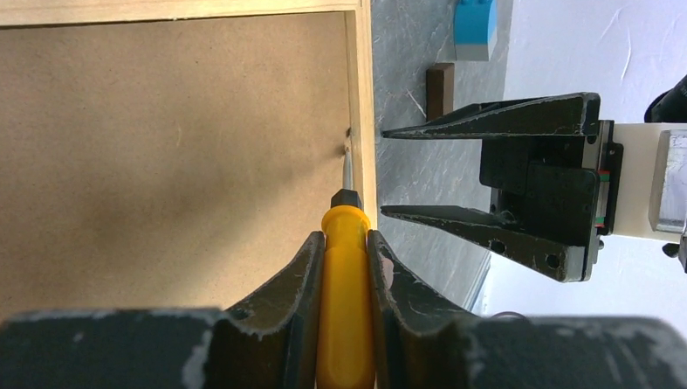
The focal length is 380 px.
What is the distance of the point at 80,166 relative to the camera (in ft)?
0.320

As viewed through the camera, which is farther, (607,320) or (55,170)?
(55,170)

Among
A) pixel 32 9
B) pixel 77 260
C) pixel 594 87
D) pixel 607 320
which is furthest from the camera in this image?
pixel 594 87

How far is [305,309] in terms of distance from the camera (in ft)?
0.253

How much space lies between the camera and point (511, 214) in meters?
0.252

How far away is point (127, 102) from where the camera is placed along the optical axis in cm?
10.5

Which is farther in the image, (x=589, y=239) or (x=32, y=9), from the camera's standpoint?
(x=589, y=239)

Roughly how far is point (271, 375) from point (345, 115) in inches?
6.40

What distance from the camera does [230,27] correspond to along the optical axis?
129 mm

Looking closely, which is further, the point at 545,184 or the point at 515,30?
the point at 515,30

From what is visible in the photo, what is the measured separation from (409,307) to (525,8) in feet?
2.085

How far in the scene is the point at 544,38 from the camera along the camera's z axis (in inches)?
22.44

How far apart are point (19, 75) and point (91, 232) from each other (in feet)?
0.136

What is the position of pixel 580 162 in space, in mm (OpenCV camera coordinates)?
(129, -18, 201)

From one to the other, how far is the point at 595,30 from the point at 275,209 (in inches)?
23.37

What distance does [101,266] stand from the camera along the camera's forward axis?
0.351ft

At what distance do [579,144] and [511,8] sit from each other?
18.02 inches

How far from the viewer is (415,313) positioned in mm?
72

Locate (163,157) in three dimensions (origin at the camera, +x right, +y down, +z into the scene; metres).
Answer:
(-0.055, -0.011, 0.117)

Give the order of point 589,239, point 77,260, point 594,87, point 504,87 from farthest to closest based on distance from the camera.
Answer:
1. point 504,87
2. point 594,87
3. point 589,239
4. point 77,260

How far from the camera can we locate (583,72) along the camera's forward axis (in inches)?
22.23

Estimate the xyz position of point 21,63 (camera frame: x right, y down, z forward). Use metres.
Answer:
(-0.071, -0.029, 0.084)

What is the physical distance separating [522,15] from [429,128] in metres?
0.465
